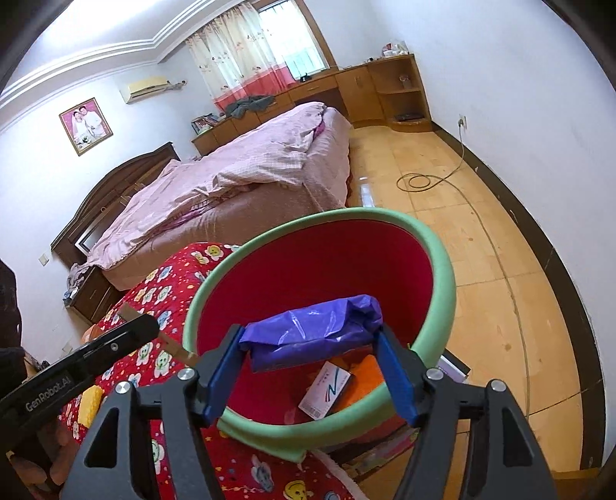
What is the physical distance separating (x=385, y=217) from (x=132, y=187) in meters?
2.83

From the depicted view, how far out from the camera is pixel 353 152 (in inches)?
77.24

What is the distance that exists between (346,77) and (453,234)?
2335 millimetres

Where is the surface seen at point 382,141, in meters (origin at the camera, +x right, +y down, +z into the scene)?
(0.696, -1.195, 1.944)

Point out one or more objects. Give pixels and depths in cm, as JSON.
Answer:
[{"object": "red bin", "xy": [443, 268], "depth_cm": 13.5}, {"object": "floor", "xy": [480, 239], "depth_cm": 80.7}]

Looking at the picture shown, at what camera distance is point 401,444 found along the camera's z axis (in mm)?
270

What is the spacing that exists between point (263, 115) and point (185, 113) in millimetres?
1474

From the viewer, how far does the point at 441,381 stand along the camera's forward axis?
0.222 ft

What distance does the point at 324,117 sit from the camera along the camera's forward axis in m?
1.43

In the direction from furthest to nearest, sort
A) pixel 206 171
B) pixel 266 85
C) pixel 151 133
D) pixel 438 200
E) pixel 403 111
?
1. pixel 266 85
2. pixel 151 133
3. pixel 403 111
4. pixel 206 171
5. pixel 438 200

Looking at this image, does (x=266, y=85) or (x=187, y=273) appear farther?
(x=266, y=85)

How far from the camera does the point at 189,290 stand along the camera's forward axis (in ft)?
0.99

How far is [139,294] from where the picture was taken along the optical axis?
0.38m

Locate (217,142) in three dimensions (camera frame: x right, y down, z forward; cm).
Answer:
(-135.5, -185.1, 296.4)

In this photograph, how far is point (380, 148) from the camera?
1838 millimetres

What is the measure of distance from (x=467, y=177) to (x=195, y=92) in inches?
151.67

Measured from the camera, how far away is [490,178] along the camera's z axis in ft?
3.03

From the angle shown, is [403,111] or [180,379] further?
[403,111]
